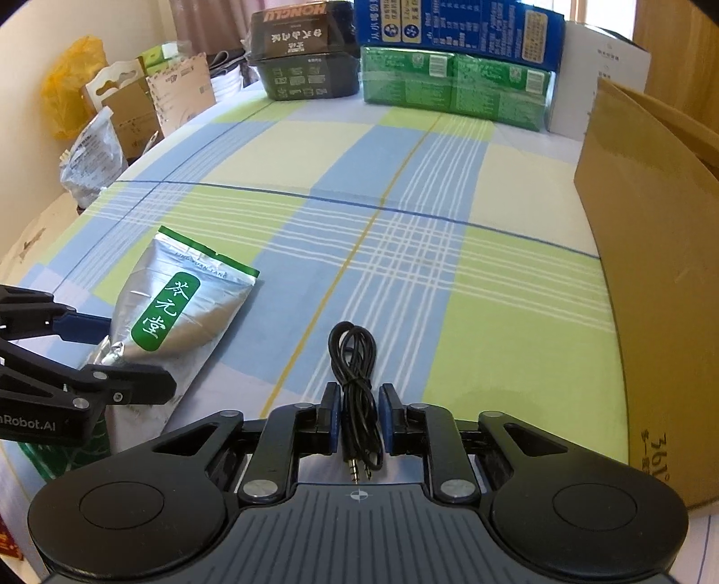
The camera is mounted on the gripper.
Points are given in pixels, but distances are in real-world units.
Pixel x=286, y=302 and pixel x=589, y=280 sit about 0.224 meters from each other.
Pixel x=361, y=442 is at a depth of 0.130 meters.
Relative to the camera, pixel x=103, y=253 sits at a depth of 0.274 meters.
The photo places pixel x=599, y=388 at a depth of 0.162 meters.
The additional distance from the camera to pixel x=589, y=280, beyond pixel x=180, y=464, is 0.154 meters.
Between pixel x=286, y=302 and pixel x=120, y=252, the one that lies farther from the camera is pixel x=120, y=252.
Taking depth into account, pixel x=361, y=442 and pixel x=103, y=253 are 0.327 meters apart.
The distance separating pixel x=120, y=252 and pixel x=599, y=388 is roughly 0.412 meters.
